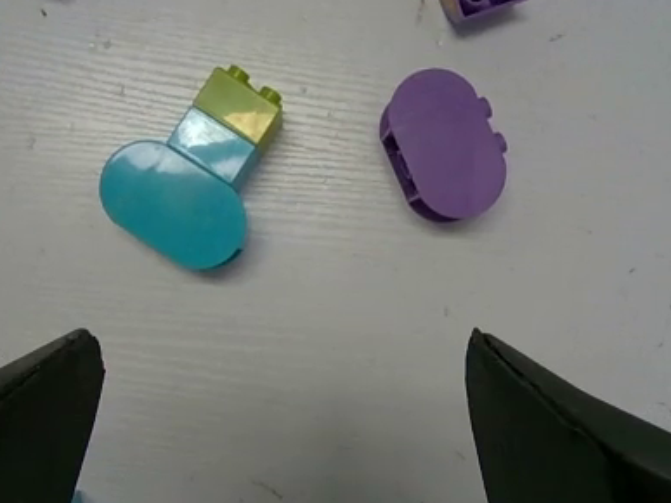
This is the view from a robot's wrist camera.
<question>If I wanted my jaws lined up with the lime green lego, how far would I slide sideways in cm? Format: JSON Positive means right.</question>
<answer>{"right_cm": -2.8}</answer>
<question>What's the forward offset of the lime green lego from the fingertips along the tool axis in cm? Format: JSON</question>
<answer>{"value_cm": 14.7}</answer>
